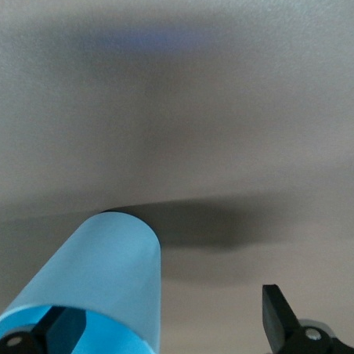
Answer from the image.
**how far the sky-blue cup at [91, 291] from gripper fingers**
1.9 in.

